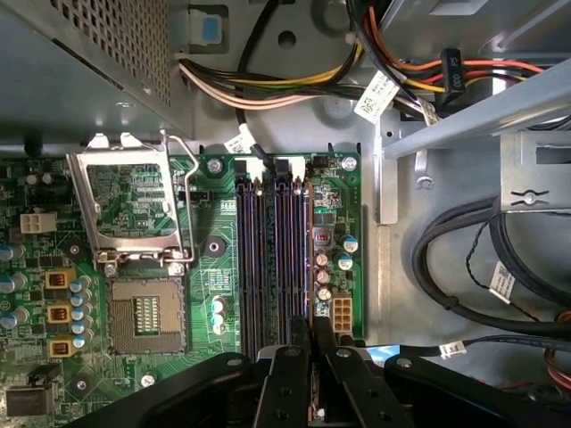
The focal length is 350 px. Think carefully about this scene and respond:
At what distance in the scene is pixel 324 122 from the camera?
0.199 meters

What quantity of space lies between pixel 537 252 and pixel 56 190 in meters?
0.273

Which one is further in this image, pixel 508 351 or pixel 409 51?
pixel 508 351

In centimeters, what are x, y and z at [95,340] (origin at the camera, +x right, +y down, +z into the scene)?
(-10.4, 6.6, 19.0)

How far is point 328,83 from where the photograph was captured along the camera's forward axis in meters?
0.187

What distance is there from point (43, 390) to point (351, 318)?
0.172 m

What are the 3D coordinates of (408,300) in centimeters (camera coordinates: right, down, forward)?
(7.3, 4.9, 20.9)

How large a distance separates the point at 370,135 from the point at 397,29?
0.061 m

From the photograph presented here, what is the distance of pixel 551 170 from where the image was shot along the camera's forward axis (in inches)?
5.92

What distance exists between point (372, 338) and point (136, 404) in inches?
6.06

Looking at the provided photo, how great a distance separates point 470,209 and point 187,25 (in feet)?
0.612

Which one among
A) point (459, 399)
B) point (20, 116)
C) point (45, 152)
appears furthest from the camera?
point (45, 152)

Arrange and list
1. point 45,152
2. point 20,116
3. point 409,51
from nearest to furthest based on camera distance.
point 20,116 < point 409,51 < point 45,152

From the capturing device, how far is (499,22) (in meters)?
0.145

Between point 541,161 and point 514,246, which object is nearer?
point 541,161

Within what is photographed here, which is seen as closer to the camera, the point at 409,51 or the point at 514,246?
the point at 409,51

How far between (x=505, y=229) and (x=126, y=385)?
0.218 metres

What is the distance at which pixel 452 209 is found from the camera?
0.661 ft

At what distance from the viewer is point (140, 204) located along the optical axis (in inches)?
7.37

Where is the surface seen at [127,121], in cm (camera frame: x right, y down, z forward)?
(-6.5, -3.9, 14.3)

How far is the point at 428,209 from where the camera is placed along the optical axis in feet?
0.677

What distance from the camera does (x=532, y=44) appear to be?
6.56 inches

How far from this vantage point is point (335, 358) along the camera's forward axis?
0.112 meters
